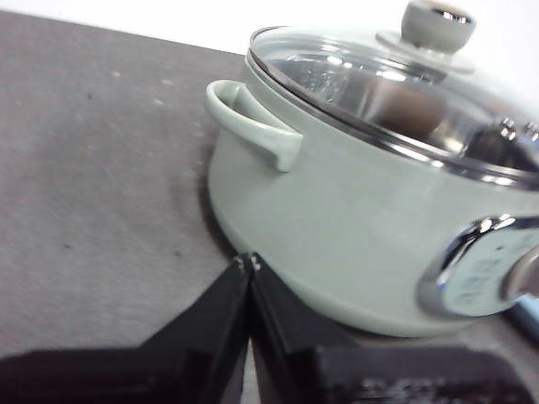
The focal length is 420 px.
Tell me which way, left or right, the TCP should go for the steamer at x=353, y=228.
right
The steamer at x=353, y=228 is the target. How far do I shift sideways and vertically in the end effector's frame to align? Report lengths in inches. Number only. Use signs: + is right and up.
(2.2, -1.3)
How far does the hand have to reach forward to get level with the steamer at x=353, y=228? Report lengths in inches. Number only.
3.5
